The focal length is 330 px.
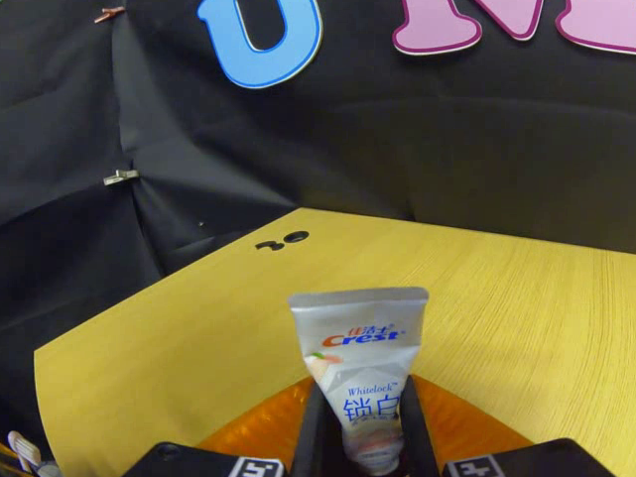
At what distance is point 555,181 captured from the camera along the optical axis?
0.335m

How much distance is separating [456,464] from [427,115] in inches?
17.88

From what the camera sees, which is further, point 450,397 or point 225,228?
point 225,228

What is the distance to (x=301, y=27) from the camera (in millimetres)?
414

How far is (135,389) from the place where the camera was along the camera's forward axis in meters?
0.297

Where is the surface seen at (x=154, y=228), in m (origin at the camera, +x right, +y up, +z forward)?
(-0.514, 0.036, 0.903)

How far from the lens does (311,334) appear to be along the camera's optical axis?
0.108m

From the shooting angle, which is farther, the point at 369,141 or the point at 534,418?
the point at 369,141

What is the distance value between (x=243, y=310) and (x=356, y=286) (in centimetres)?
16.1

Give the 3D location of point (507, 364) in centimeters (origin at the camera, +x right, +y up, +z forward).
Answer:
(16.2, -12.7, 22.2)

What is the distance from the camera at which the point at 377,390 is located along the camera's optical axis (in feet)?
0.353

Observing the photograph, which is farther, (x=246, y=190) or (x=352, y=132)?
(x=246, y=190)

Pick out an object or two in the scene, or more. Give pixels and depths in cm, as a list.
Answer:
- toothpaste tube [360, 341]: 10.8 cm

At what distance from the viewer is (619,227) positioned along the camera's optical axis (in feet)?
0.954

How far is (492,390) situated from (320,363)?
0.190 metres

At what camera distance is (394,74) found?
391 millimetres

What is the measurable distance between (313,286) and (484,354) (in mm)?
259

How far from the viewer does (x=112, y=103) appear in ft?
2.413
